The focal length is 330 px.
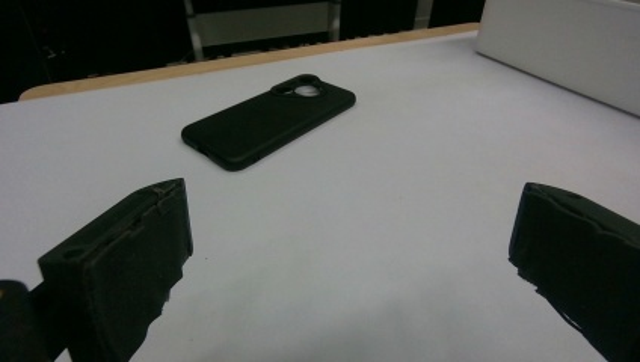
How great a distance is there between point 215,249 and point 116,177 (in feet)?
0.363

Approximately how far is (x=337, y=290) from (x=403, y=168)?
0.123 m

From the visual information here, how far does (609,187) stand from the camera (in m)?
0.247

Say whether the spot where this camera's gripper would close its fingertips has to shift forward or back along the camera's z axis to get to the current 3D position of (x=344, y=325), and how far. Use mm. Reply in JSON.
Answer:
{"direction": "forward", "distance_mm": 48}

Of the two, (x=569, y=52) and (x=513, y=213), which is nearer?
(x=513, y=213)

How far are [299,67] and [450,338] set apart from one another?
355 millimetres

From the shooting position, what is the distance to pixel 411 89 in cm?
37.2

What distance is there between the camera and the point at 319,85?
0.350 m

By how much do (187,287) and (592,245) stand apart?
17.2 centimetres

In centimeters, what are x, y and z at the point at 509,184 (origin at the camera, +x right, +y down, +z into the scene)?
(14.3, 0.3, 24.6)

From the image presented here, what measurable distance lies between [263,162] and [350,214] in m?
0.087

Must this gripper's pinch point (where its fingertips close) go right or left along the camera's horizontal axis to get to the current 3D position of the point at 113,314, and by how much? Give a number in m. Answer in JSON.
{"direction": "left", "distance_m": 0.048}

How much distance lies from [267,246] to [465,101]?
0.901 ft

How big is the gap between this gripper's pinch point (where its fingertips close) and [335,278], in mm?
82

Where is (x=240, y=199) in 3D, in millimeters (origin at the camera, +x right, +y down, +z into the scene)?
(-55, 13, 227)

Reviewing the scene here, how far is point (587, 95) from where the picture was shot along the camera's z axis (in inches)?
14.18

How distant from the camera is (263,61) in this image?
1.586 feet

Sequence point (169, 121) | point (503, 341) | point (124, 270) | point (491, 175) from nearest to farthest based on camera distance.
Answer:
point (124, 270), point (503, 341), point (491, 175), point (169, 121)

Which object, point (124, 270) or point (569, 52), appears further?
point (569, 52)

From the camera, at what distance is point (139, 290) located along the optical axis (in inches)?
2.67

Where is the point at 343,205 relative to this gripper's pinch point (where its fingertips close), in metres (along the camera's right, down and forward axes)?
(0.006, 0.009, 0.112)

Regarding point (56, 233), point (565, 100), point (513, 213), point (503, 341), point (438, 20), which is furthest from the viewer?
point (438, 20)

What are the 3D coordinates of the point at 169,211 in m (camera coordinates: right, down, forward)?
(-0.036, 0.007, 0.078)

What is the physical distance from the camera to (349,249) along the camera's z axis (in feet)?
0.645

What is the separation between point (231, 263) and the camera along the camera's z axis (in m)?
0.187

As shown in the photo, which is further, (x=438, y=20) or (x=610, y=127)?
(x=438, y=20)

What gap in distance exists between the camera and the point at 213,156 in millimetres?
257
